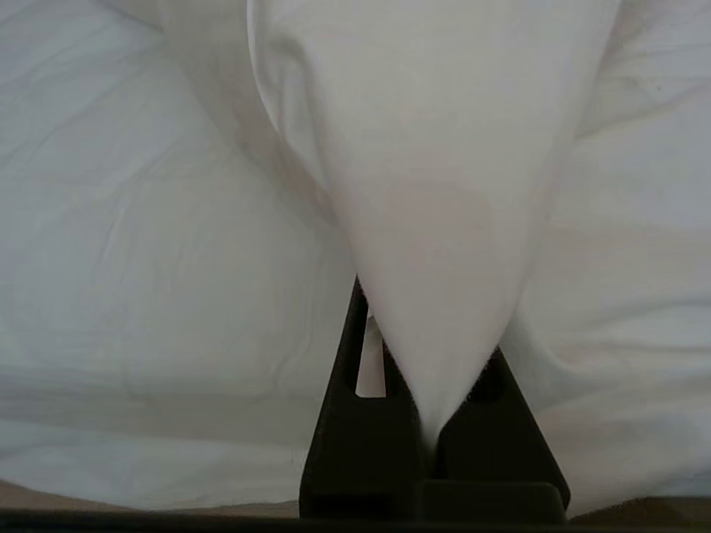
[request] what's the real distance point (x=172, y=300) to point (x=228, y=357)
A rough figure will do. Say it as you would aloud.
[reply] fifty-five millimetres
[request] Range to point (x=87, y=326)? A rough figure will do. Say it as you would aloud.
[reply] three hundred thirty millimetres
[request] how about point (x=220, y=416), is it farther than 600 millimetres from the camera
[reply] nope
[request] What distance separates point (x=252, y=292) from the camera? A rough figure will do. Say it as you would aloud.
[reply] three hundred nineteen millimetres
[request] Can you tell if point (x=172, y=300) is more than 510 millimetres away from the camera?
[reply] nope
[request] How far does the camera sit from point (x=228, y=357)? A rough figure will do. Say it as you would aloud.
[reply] three hundred fourteen millimetres
